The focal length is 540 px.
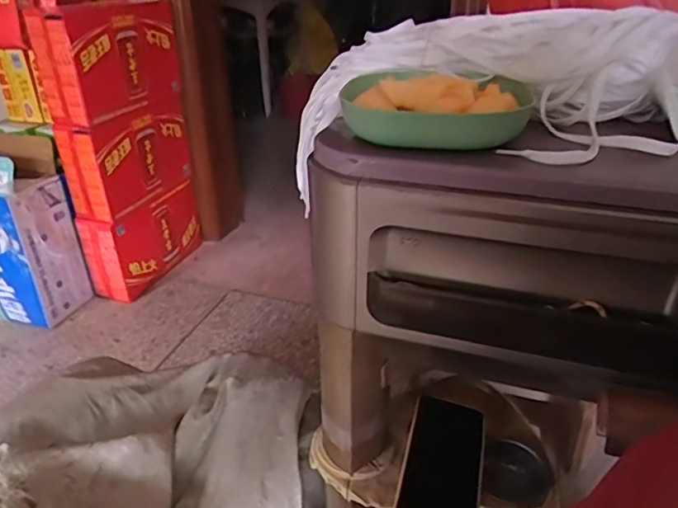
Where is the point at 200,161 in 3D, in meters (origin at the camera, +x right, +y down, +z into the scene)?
(-0.487, -0.326, 1.879)

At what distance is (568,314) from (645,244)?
0.068 metres

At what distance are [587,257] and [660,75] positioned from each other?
0.164 metres

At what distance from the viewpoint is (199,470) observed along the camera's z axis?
756 mm

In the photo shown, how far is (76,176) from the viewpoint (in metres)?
1.483

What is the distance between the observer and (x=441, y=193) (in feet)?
1.192

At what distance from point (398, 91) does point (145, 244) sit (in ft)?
4.701

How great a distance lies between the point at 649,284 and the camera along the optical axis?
34.4cm

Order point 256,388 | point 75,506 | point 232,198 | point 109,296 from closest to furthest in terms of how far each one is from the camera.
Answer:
point 75,506 < point 256,388 < point 109,296 < point 232,198

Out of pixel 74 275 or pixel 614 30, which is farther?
pixel 74 275

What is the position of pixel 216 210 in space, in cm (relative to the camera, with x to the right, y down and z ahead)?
(-46.6, -16.5, 204.3)

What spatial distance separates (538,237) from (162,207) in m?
1.574

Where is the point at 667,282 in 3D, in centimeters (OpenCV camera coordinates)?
(20.8, 1.8, 33.9)

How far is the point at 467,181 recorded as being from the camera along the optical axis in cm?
35.9

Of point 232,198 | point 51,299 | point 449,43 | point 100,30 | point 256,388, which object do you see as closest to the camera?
point 449,43

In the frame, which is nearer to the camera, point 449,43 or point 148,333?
point 449,43

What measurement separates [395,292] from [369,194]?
8.3 centimetres

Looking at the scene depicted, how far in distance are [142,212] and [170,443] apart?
40.64 inches

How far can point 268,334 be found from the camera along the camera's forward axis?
153.7 centimetres

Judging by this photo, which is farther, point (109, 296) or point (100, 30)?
point (109, 296)

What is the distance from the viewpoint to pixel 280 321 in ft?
5.174

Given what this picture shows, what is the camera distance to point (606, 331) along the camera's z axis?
1.190 feet

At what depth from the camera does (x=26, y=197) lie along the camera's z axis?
1.393 meters
